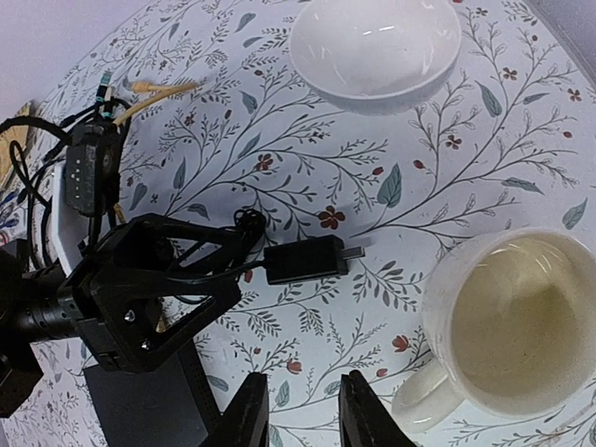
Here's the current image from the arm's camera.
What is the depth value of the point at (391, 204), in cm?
22.1 centimetres

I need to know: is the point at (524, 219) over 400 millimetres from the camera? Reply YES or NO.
NO

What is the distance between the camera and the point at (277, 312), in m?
0.235 metres

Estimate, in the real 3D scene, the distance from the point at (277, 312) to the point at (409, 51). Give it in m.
0.234 metres

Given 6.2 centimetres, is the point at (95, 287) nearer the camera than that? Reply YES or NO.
NO

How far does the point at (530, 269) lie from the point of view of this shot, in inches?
6.8 inches

